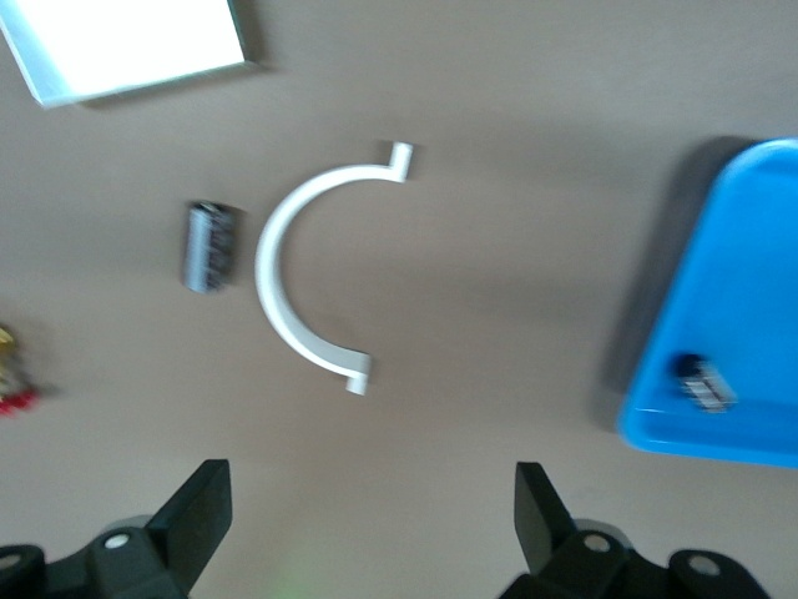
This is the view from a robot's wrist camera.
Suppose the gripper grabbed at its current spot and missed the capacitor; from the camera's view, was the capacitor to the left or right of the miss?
left
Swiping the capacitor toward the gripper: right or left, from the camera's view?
right
